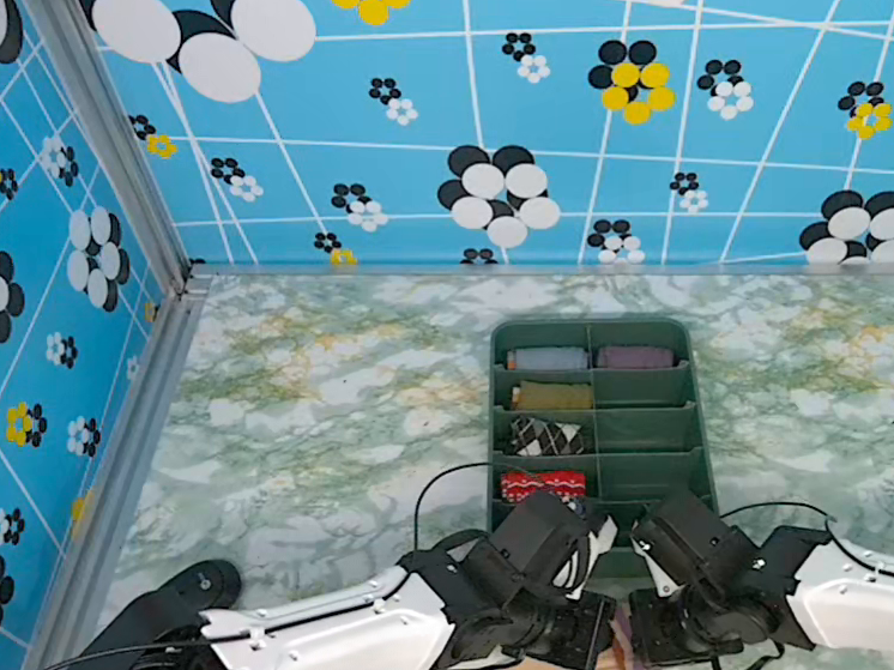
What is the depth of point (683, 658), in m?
0.779
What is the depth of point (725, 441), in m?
1.054
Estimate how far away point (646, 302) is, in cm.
119.2
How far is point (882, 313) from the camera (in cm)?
117.9
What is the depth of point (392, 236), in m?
1.226
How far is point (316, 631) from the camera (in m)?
0.528
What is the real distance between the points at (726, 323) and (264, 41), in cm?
66.5
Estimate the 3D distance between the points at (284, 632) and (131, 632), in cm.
8.3
